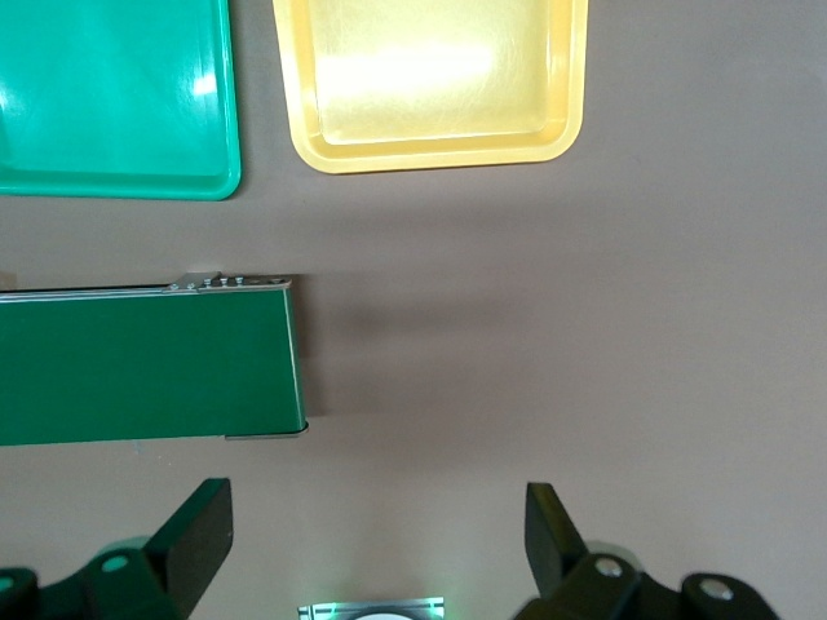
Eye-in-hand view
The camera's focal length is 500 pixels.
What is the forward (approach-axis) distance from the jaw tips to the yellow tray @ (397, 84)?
326 mm
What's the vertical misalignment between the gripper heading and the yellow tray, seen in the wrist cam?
up by 234 mm
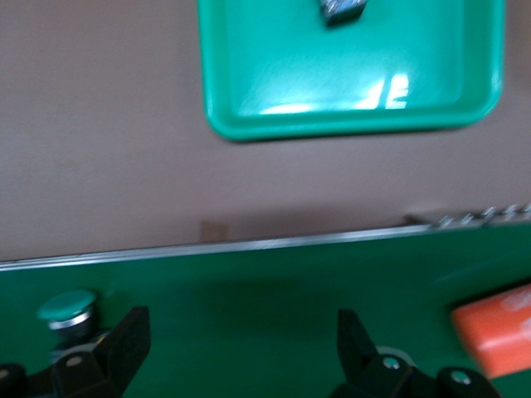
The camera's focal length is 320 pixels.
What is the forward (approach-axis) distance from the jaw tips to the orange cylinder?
54 mm
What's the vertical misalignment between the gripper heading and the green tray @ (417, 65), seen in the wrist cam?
up by 166 mm
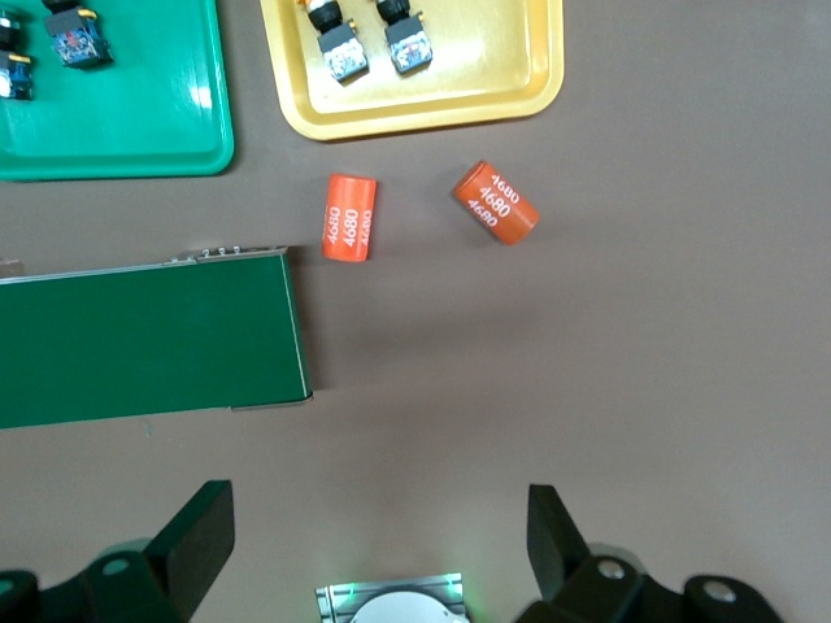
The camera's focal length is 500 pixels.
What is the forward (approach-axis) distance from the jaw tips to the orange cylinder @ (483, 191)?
336 mm
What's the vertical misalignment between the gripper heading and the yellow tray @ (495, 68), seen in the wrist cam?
up by 258 mm
